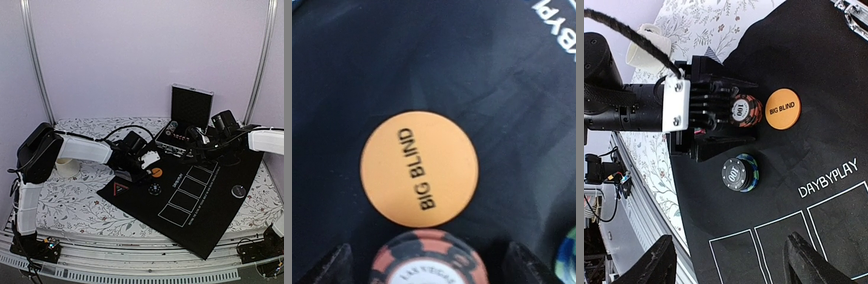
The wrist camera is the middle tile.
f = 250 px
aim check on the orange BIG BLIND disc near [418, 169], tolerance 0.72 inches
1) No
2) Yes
1) No
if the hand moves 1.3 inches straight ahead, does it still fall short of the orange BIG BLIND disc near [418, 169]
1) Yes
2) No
2) No
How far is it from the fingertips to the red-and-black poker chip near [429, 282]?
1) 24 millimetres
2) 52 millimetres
1) 24 millimetres
